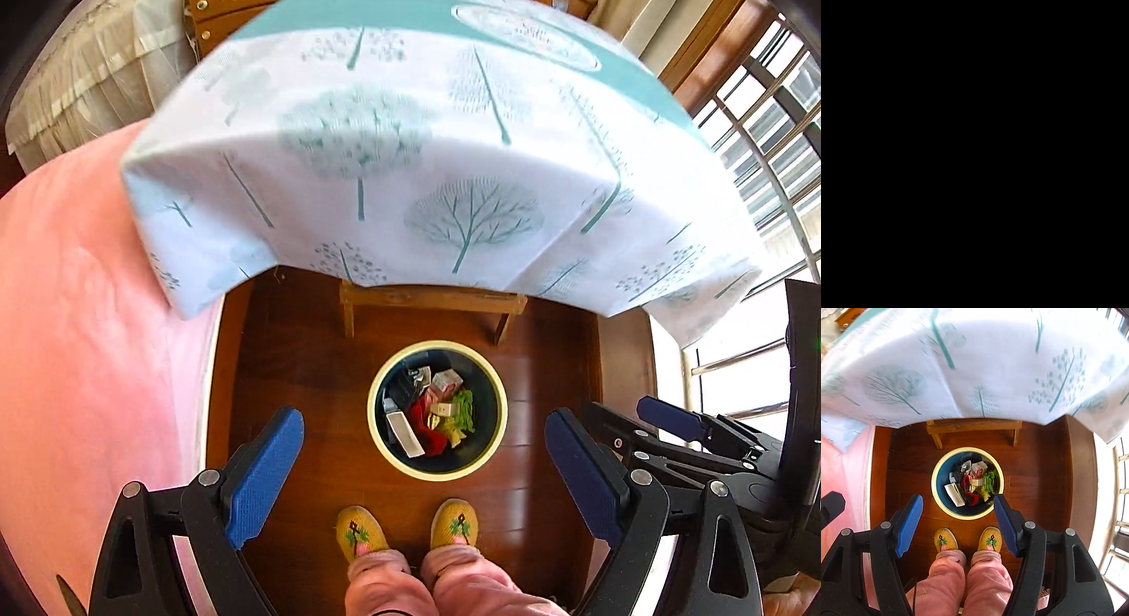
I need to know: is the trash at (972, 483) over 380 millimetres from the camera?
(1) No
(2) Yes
(2)
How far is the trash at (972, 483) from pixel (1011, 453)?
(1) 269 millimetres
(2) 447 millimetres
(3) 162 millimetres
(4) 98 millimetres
(1)
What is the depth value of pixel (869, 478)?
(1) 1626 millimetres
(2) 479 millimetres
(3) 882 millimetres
(2)
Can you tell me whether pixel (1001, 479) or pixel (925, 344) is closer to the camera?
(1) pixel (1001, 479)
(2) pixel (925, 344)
(2)
